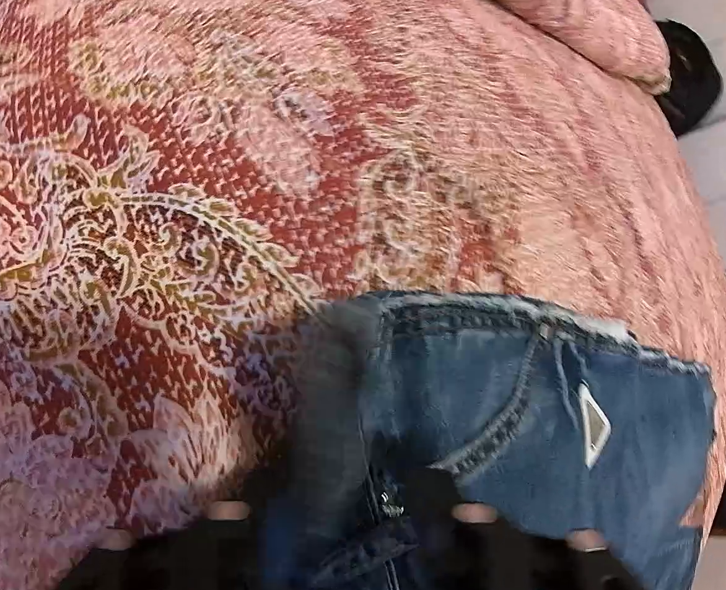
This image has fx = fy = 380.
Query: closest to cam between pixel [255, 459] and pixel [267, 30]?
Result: pixel [255, 459]
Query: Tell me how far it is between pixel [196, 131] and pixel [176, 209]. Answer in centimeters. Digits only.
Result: 3.9
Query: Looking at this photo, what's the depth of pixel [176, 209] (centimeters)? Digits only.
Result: 12.8
